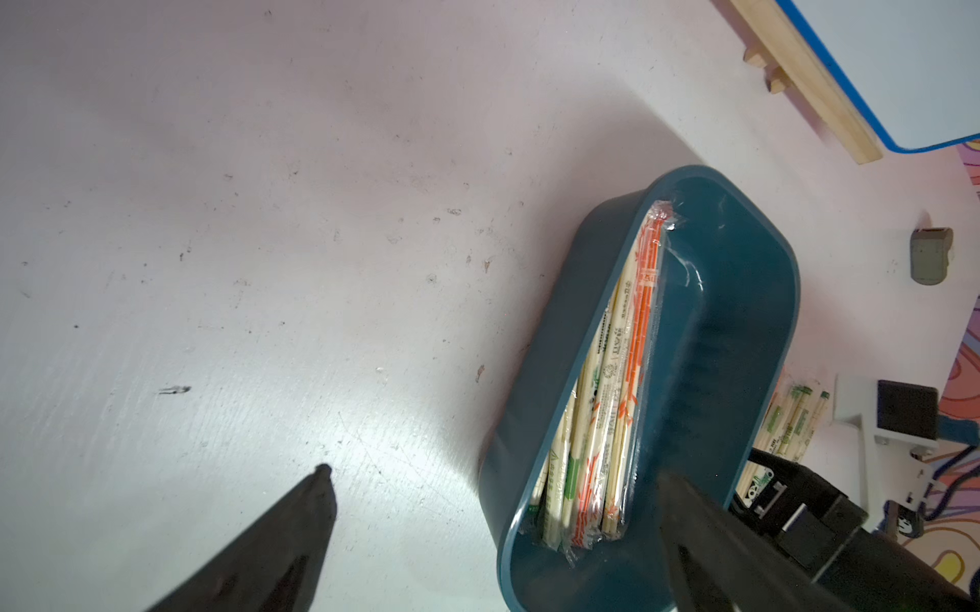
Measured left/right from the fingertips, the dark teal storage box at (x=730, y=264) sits eighteen centimetres to the right.
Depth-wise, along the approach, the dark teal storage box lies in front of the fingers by eighteen centimetres.
